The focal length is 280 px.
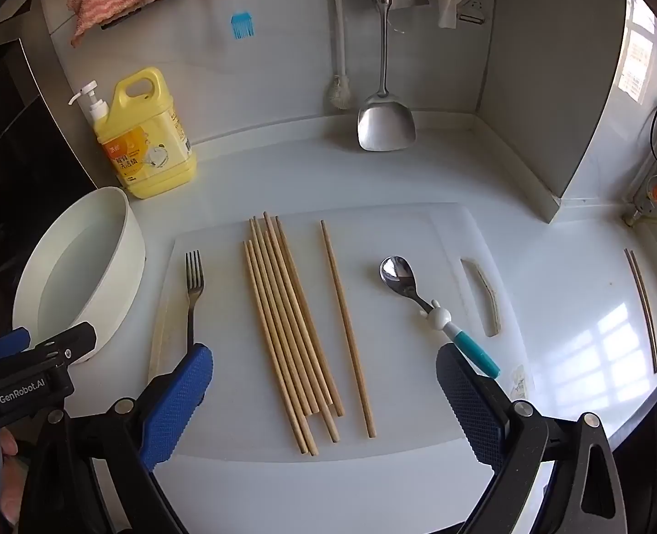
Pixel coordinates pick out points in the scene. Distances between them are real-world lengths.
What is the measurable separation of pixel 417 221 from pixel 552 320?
0.687 feet

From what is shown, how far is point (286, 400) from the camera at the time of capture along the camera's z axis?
21.9cm

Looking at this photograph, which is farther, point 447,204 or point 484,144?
point 484,144

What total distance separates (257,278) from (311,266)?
0.058 meters

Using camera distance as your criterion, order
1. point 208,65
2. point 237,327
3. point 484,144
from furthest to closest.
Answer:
point 484,144 → point 208,65 → point 237,327

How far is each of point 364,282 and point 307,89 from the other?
0.344 m

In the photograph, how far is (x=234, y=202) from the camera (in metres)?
0.386

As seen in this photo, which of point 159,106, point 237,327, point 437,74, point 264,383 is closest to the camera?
point 264,383

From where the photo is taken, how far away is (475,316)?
0.256 metres

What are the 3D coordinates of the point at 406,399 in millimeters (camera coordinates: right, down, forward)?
(68, 114, 218)

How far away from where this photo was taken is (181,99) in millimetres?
368

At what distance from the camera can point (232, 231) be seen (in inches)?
13.43

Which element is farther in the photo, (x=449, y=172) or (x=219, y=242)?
(x=449, y=172)

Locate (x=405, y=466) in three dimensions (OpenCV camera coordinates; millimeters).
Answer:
(65, 165, 185)

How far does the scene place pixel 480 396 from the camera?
0.232 ft

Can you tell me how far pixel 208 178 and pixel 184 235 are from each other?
137mm

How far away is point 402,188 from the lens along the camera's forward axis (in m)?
0.376

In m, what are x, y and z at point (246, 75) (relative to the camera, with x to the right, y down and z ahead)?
(-0.130, -0.311, 0.365)

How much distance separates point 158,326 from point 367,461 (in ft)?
0.846

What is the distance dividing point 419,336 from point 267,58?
1.456 feet

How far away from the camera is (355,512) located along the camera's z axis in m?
0.165

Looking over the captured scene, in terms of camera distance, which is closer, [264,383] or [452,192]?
[264,383]

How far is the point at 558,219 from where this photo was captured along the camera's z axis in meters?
0.326
